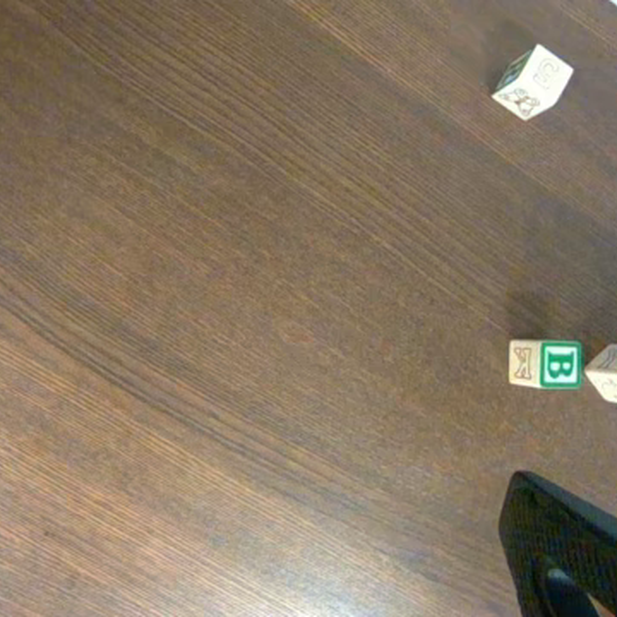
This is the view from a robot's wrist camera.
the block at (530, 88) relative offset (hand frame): right by 19.3 cm, up by 4.4 cm and forward by 31.5 cm
